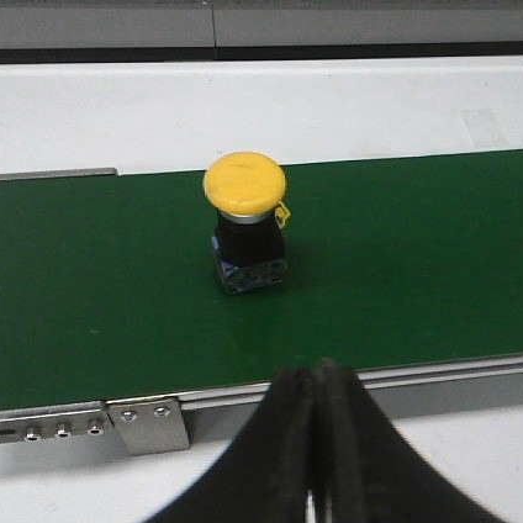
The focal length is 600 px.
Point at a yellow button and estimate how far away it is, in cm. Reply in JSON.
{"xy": [244, 184], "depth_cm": 27.5}
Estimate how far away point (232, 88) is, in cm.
53.3
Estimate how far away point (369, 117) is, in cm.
52.3
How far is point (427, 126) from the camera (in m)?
0.521
